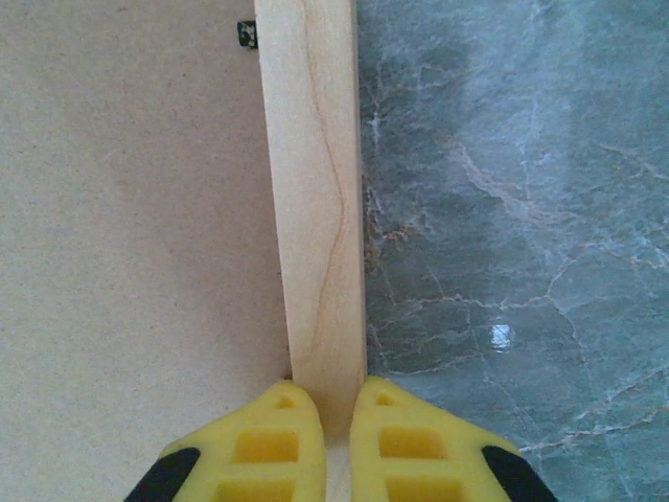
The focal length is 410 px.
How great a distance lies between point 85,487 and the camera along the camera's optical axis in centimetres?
12.8

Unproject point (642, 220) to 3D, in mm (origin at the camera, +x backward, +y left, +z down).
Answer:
(-82, -62, -6)

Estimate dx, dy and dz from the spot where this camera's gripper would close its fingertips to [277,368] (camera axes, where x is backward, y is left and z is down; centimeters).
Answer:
(-1.1, 1.6, -0.4)

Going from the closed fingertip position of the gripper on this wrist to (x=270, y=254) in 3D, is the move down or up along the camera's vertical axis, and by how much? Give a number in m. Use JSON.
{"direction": "up", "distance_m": 0.034}

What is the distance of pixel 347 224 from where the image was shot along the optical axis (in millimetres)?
77

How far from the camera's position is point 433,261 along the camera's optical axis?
9.0 centimetres

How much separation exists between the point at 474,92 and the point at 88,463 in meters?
0.148

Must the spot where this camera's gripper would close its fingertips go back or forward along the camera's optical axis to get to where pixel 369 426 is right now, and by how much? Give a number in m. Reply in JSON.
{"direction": "back", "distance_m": 0.023}

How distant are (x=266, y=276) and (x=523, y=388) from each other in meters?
0.068

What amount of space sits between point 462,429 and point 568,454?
0.057m

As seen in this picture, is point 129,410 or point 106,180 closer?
point 106,180

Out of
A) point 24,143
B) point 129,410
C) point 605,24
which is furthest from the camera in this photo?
point 129,410

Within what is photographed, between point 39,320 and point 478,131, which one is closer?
point 478,131

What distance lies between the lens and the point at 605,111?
0.249ft

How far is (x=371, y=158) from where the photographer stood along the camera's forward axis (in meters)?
0.084

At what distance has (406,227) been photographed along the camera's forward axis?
8.8 centimetres

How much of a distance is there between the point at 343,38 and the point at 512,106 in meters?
0.035

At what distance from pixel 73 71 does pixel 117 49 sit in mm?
11

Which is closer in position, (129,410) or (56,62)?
(56,62)

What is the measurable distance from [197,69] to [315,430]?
2.86 inches

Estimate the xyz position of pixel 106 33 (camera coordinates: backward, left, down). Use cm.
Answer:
(-8.2, 4.7, -4.3)

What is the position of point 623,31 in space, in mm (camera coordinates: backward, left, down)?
(-71, -50, -38)

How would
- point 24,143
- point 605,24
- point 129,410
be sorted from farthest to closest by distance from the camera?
point 129,410, point 24,143, point 605,24

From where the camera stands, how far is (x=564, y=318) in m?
0.091

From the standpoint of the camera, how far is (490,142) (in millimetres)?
80

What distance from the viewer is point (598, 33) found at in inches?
2.82

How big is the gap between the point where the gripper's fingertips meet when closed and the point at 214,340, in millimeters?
35
